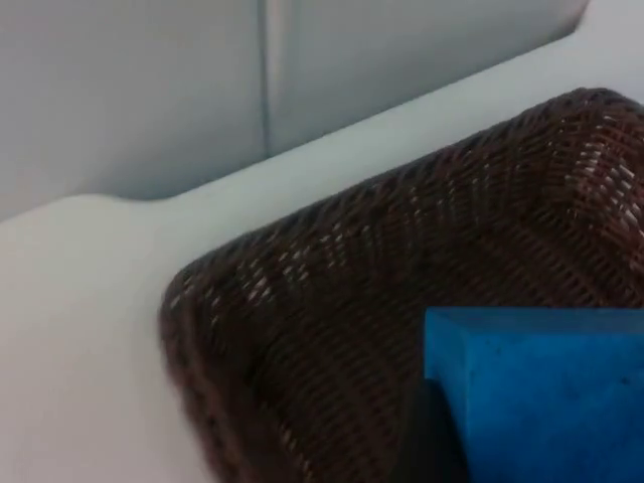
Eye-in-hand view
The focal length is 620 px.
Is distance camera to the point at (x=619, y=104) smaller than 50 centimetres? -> yes
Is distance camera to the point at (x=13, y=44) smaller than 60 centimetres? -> yes
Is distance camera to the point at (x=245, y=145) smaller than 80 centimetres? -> yes
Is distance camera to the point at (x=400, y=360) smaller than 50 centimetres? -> yes
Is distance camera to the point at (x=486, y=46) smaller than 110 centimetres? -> yes
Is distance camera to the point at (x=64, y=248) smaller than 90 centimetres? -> yes
